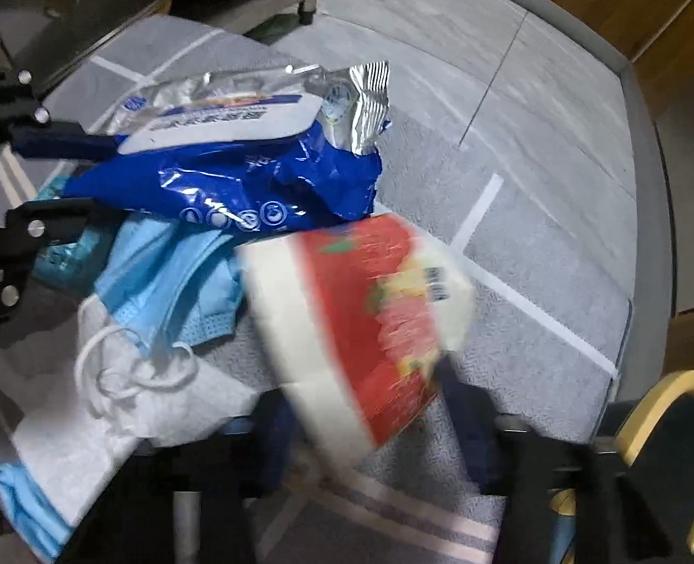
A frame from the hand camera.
Input: The point at x=429, y=302 — depth?
1. 0.027 meters
2. 0.044 meters
3. 0.072 meters
4. 0.117 meters
Output: 4
Input: Is distance camera to the grey striped cloth at x=507, y=314 smaller than 0.3 meters?
1. Yes
2. No
Output: 1
Input: which is nearer, the point at x=543, y=522 or the red flowered paper bowl at x=359, y=320
1. the point at x=543, y=522
2. the red flowered paper bowl at x=359, y=320
Output: 1
Input: Which one is less deep in the scene, the point at x=441, y=323 or the point at x=618, y=266?
1. the point at x=618, y=266
2. the point at x=441, y=323
Output: 2
